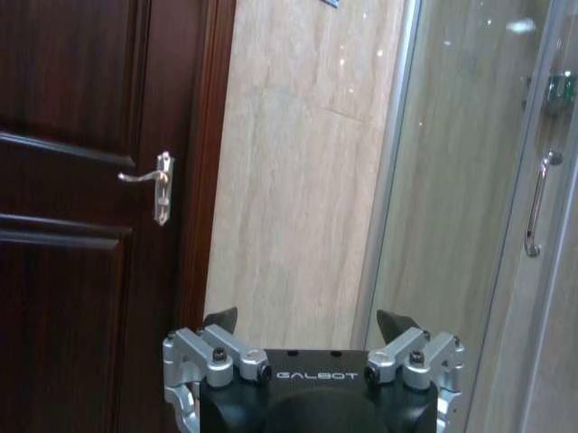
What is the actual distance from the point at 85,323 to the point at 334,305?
0.674 m

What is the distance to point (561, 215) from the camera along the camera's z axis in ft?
1.786

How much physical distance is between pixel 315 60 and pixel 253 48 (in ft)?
0.563

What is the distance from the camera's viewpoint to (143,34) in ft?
2.301

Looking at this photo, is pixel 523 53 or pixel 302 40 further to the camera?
pixel 302 40

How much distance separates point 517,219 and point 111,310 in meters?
0.940

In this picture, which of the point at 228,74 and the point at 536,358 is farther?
the point at 228,74

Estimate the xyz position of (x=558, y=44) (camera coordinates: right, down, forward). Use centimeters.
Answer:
(49.6, -24.8, 55.0)

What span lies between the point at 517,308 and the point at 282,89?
0.635 metres

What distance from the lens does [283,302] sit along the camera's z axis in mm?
846

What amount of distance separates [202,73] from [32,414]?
0.754 m

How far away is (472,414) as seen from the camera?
62.1 centimetres

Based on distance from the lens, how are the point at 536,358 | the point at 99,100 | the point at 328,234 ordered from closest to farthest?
the point at 536,358
the point at 99,100
the point at 328,234

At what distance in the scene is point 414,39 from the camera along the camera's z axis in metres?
0.869

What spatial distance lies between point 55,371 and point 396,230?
940 millimetres

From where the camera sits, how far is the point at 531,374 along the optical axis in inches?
22.28

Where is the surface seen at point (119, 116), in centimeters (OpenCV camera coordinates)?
(-41.3, -19.0, 70.9)

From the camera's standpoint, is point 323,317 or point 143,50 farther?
point 323,317

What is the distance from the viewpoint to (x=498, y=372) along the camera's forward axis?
1.955 ft

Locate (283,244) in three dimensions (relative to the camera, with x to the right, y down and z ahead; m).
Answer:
(-0.024, 0.048, 0.822)

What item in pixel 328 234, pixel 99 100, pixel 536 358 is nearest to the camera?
pixel 536 358

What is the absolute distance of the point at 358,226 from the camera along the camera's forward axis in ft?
2.994

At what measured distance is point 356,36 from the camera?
83.1 cm
